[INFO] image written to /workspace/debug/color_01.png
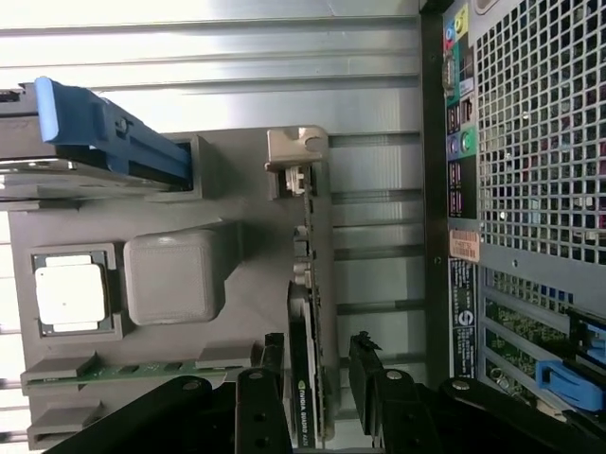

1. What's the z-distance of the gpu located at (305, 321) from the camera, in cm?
18.5 cm
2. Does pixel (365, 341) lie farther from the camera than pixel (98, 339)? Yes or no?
no
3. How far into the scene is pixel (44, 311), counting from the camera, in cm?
23.7 cm
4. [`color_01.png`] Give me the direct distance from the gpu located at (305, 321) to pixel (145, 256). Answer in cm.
9.3 cm
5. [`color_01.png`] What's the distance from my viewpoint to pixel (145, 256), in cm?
11.6 cm
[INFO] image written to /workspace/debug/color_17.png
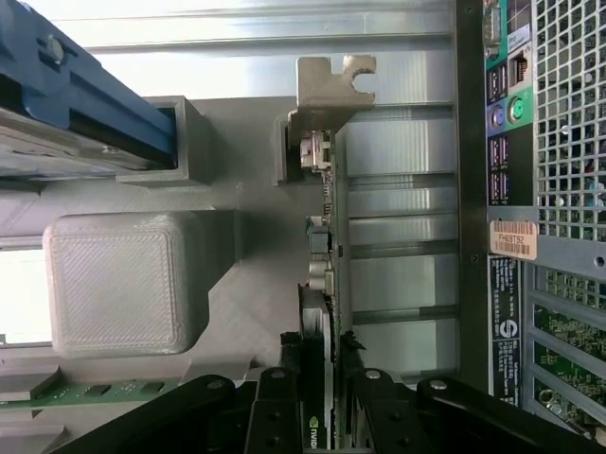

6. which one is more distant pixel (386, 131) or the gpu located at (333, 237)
pixel (386, 131)
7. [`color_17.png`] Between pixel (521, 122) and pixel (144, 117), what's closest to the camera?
pixel (144, 117)
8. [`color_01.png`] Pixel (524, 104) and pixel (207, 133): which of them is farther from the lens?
pixel (207, 133)
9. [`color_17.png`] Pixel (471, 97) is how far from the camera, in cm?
19.8 cm
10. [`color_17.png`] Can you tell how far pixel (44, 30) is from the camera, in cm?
8.1 cm
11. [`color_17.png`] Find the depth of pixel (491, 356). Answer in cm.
20.9 cm
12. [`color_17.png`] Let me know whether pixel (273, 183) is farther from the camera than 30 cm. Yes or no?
no
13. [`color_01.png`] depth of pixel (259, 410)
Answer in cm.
8.5 cm
